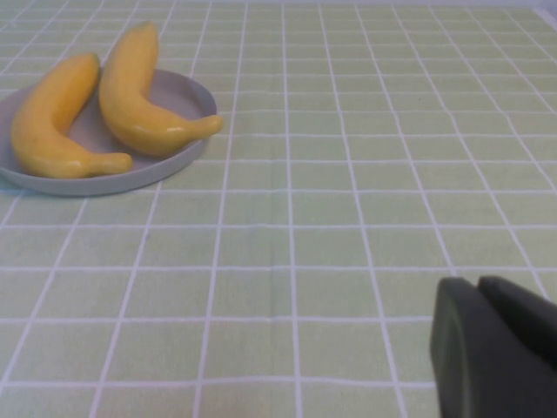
From the camera's point of view, is the point at [303, 150] more than 1000 mm away?
no
Find the distance between the point at [241, 280] and the camera.
around 327 mm
depth of the point at [363, 199]
around 392 mm
Along the viewing direction, how far away is the point at [482, 25]?
around 674 mm
How far away does the point at [336, 100] sit from the point where this was shot?
around 515 mm
What's the depth of the point at [467, 189] in this frame?
around 402 mm
